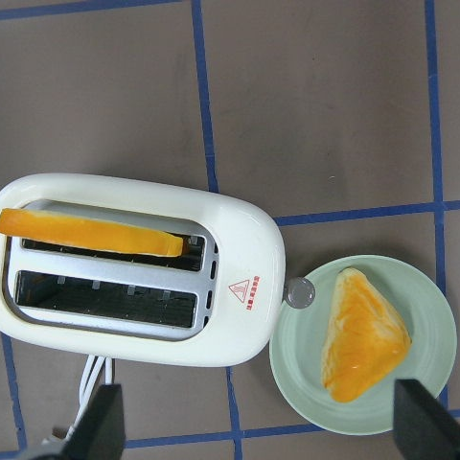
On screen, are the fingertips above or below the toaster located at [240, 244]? below
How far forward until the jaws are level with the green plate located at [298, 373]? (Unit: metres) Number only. 0.319
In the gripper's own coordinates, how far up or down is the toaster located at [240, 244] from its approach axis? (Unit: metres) 0.030 up
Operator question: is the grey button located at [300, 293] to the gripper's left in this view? no
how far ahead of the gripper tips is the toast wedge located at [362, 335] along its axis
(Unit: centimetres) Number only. 27.6
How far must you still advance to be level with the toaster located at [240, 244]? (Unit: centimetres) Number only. 16.0
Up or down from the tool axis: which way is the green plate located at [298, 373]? down
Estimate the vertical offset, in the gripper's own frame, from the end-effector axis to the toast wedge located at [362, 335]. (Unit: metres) 0.078 down
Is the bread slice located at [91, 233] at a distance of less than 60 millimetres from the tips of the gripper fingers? no
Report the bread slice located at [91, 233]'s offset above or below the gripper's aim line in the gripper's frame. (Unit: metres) 0.047 up
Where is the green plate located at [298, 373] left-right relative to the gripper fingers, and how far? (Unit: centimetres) 7.1 to the right
